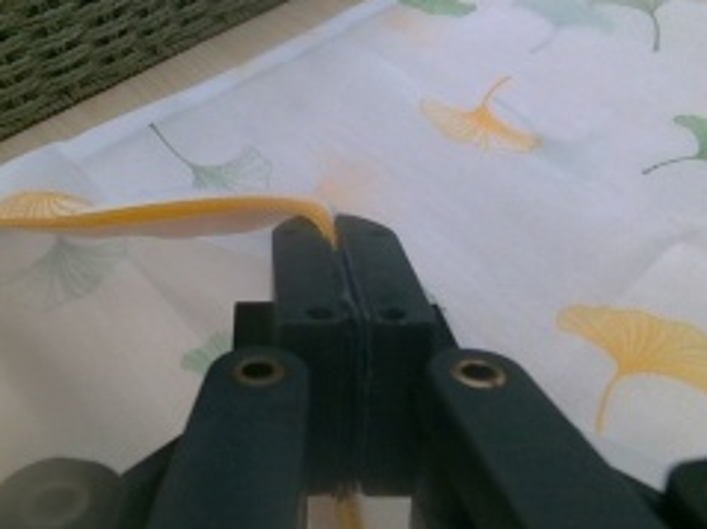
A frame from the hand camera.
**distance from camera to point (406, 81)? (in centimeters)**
32.2 centimeters

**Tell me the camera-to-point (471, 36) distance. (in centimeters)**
34.5 centimeters

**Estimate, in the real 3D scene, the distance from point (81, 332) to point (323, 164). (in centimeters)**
12.6 centimeters

